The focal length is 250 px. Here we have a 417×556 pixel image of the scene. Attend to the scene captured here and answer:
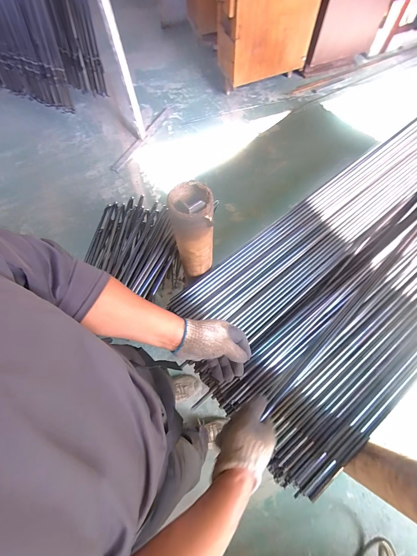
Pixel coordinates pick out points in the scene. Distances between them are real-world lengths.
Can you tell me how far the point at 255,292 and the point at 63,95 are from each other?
2031mm

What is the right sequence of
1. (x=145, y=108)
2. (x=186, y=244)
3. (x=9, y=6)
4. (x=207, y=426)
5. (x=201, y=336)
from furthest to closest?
(x=145, y=108) > (x=9, y=6) > (x=207, y=426) > (x=186, y=244) > (x=201, y=336)

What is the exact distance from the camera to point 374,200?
805 mm

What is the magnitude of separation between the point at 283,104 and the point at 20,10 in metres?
1.812

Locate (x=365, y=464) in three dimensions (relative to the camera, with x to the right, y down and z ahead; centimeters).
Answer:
(29.6, 35.3, 49.4)

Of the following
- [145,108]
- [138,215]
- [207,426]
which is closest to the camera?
[138,215]

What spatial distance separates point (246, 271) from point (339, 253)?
284 millimetres

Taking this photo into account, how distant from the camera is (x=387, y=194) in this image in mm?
815

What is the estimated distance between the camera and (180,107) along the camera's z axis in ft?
6.840

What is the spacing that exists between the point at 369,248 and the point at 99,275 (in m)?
0.741

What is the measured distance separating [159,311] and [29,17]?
199.0cm

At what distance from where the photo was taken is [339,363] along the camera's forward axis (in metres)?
0.649

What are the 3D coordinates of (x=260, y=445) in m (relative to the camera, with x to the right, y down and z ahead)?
(0.081, 0.259, 0.403)

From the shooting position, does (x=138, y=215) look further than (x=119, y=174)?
No

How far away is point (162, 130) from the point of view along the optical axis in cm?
198.6

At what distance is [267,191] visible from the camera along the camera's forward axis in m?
1.836

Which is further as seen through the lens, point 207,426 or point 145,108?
point 145,108

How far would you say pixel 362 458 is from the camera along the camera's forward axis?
513 millimetres

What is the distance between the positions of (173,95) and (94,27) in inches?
32.20

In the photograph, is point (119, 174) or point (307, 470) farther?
point (119, 174)

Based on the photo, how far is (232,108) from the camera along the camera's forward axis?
2155mm

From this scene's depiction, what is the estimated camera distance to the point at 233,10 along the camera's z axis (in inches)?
60.87

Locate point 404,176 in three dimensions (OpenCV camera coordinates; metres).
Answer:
(0.637, -0.331, 0.833)
